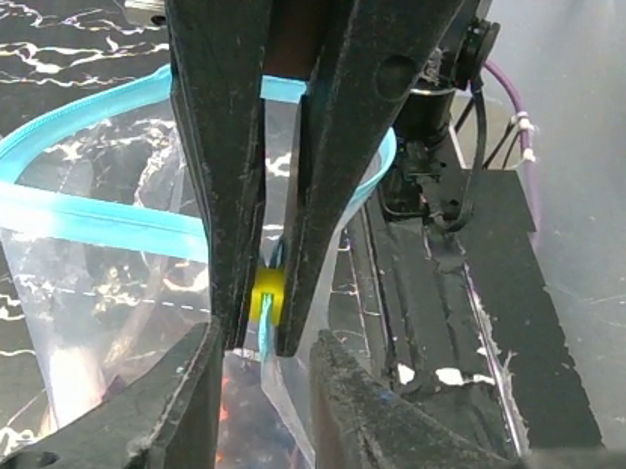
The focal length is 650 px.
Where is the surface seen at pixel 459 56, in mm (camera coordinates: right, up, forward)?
(99, 120, 455)

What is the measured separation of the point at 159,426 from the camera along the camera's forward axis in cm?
8.7

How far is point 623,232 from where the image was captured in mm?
513

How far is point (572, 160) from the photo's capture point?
0.559 m

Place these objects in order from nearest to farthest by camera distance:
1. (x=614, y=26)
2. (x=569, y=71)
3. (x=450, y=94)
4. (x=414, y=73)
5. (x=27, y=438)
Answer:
(x=414, y=73) < (x=27, y=438) < (x=450, y=94) < (x=569, y=71) < (x=614, y=26)

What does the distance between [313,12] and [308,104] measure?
2.0 centimetres

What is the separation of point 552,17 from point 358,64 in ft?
2.095

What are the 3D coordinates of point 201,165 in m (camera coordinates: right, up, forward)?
(-0.023, 0.014, 0.135)

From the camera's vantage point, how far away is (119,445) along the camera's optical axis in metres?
0.079

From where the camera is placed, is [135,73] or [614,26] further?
[614,26]

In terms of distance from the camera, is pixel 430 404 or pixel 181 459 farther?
pixel 430 404

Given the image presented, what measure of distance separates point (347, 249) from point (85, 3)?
15.10 inches

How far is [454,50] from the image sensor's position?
44.9 centimetres

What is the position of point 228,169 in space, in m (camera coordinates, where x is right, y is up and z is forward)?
(-0.018, 0.013, 0.136)

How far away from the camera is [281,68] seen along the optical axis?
0.148 m

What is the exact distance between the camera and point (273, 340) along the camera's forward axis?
164 millimetres

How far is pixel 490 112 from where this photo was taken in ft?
1.915

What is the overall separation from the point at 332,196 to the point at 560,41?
600 millimetres

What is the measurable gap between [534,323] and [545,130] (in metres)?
0.204

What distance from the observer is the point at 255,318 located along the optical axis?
159mm

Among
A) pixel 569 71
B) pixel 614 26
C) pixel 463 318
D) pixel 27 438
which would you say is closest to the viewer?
pixel 27 438

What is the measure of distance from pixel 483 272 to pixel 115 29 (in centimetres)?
41.0

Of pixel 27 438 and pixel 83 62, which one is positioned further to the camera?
pixel 83 62
